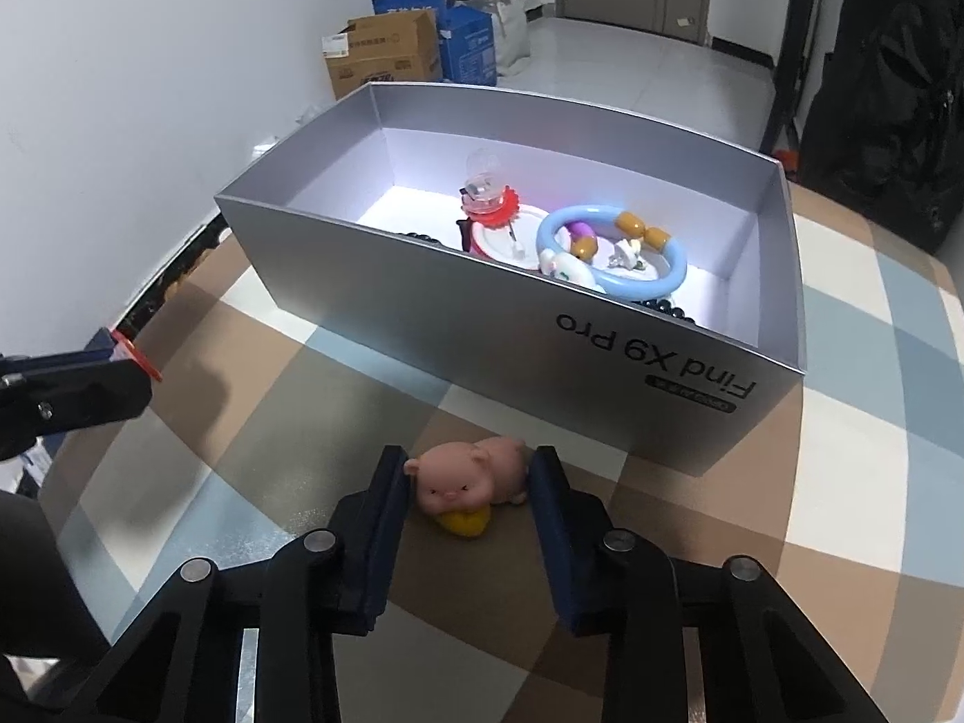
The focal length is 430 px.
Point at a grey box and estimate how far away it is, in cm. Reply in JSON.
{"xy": [660, 388], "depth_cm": 9.2}
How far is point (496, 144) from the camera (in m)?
0.17
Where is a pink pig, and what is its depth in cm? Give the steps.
Position in the image: (457, 475)
Edges: (462, 442), (471, 511)
Size in pixels = sqrt((471 - 462)^2 + (511 - 442)^2) = 70 px
Actual size: about 1.8 cm
Depth = focal length * actual size / size in pixels = 430 * 1.8 / 70 = 11.1 cm
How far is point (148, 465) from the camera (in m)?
0.13
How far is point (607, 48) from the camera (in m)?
1.47
